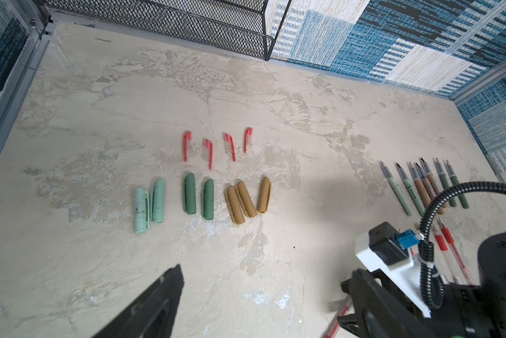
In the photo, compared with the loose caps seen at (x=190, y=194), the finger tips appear lower.
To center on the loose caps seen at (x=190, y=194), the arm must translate left.
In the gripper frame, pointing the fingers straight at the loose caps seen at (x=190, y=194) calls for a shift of 10.8 cm left and 7.3 cm down.
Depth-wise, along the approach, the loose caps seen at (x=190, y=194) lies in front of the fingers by 18.3 cm.
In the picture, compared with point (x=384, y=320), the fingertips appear higher.
